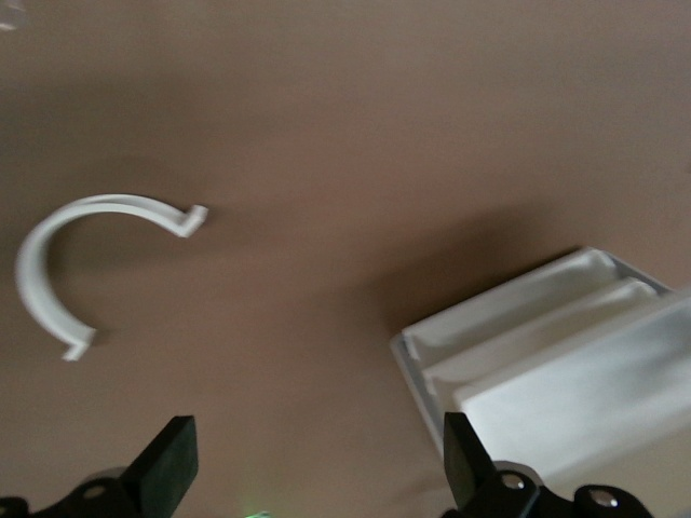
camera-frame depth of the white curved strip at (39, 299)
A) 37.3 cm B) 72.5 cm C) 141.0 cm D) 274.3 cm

A) 37.3 cm

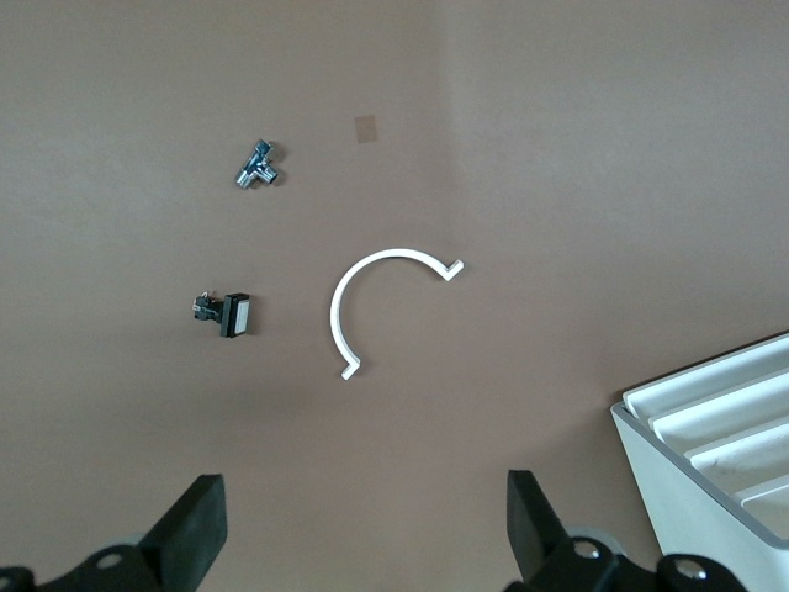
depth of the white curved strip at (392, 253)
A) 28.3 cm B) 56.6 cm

B) 56.6 cm

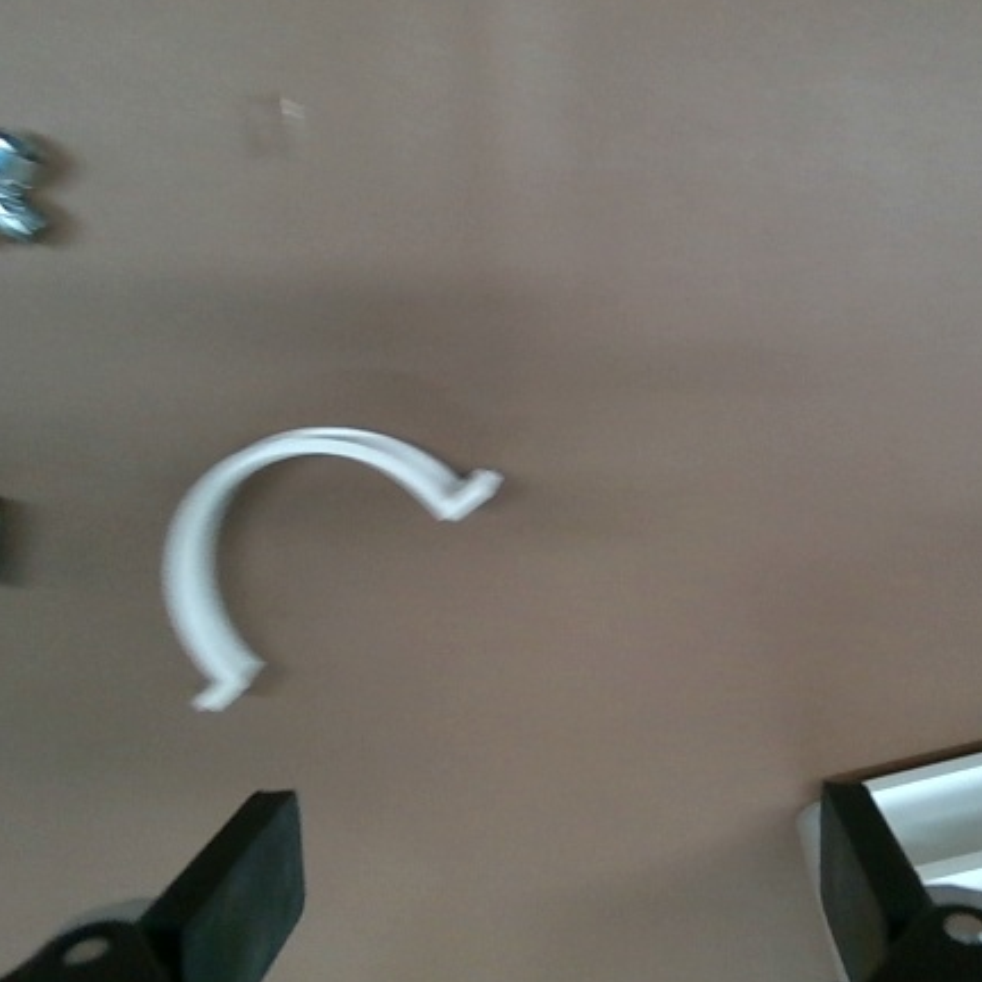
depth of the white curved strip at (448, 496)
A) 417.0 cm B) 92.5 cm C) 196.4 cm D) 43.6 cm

D) 43.6 cm

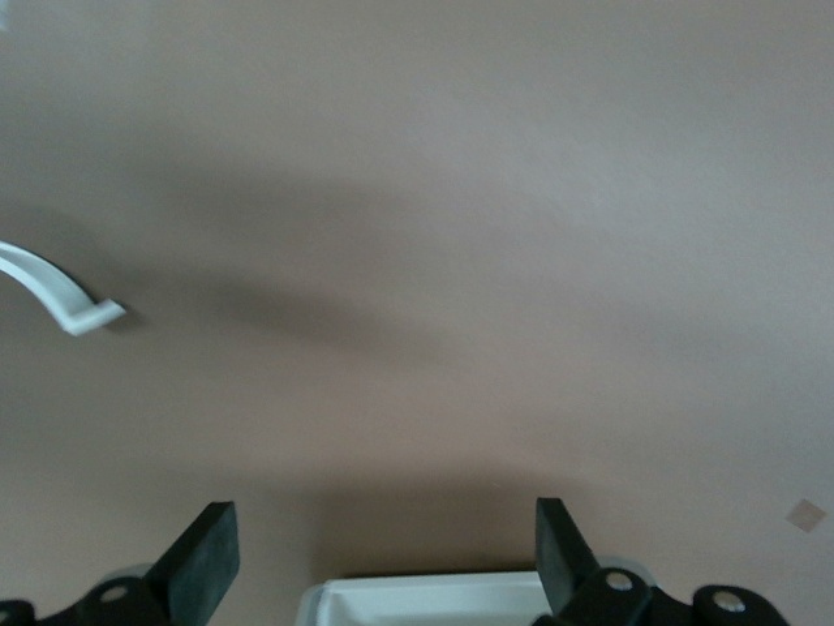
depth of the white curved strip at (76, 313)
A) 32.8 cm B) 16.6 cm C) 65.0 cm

A) 32.8 cm

